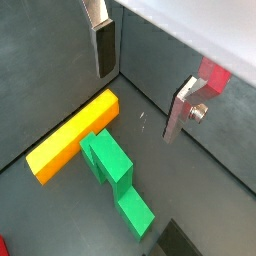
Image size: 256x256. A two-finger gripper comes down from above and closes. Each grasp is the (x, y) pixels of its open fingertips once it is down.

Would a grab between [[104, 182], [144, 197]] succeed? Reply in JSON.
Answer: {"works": false, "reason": "finger_hits_object"}

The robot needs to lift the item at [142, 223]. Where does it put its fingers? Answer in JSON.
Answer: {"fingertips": [[96, 192], [127, 148]]}

